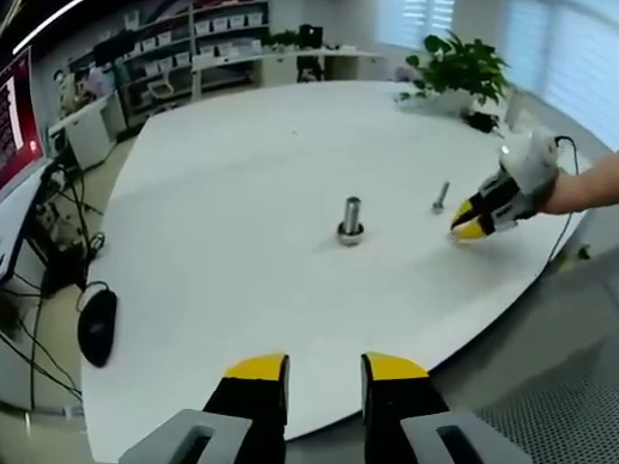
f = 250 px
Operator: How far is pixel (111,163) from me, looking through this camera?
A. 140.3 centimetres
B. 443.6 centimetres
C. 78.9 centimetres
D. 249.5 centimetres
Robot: D. 249.5 centimetres
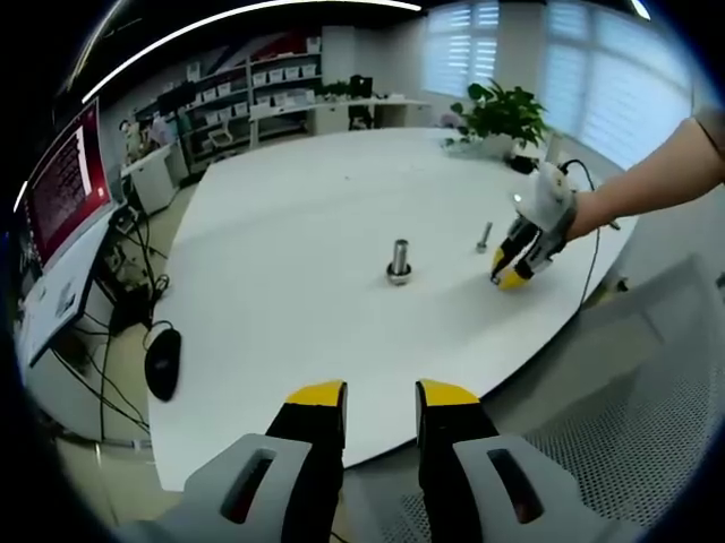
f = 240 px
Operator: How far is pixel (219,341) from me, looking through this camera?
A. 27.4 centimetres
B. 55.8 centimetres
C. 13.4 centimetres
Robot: A. 27.4 centimetres
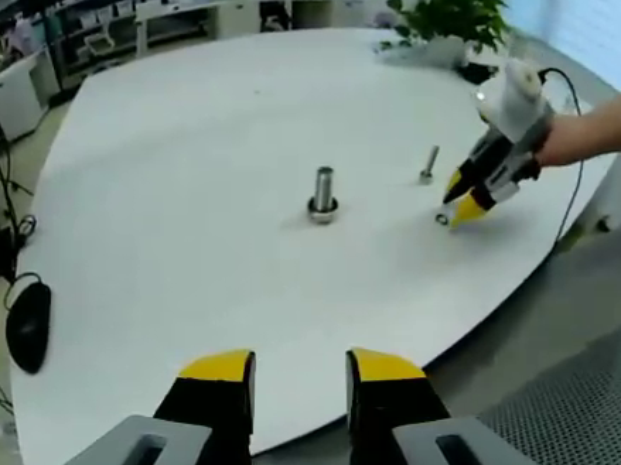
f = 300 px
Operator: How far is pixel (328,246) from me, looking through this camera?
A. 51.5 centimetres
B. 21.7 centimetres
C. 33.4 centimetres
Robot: C. 33.4 centimetres
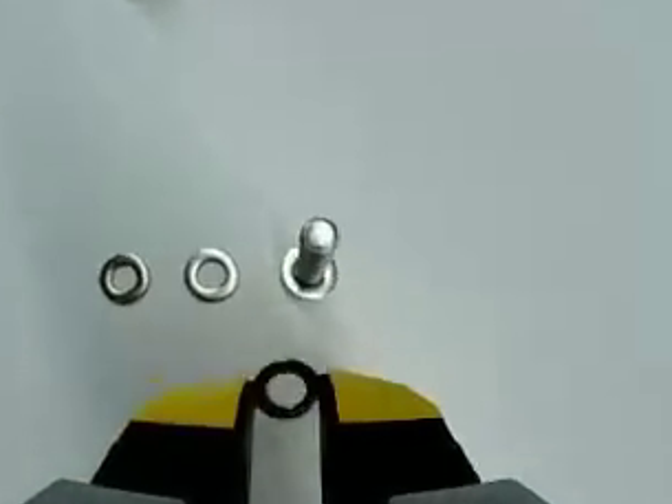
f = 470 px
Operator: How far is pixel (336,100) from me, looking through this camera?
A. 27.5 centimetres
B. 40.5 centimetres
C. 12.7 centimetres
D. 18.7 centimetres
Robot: D. 18.7 centimetres
